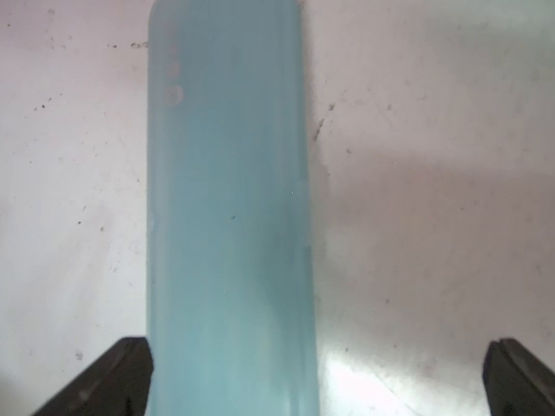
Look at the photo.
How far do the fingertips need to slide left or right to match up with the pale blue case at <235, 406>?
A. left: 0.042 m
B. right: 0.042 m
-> A
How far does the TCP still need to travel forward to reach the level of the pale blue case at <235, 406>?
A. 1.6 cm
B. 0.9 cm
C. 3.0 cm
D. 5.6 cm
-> C
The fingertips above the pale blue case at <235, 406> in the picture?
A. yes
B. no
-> A
